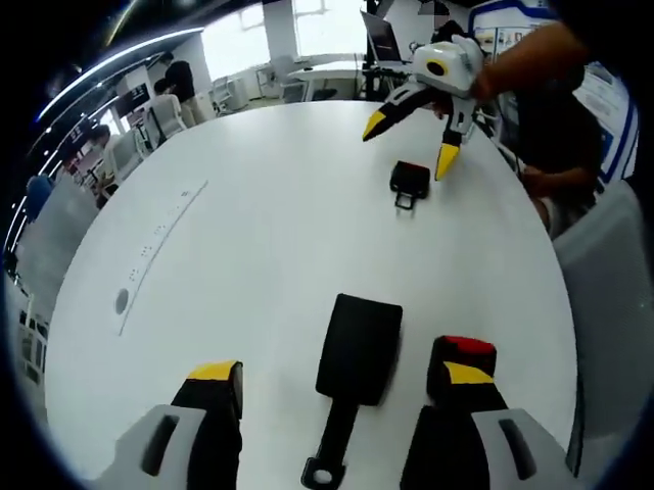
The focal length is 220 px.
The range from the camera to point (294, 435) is 12 cm.
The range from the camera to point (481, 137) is 38 cm.
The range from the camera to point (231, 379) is 8 cm.
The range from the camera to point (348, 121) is 40 cm.
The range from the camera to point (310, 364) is 15 cm.
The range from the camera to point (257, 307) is 18 cm.
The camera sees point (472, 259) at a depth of 20 cm.
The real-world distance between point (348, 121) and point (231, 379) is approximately 49 cm.
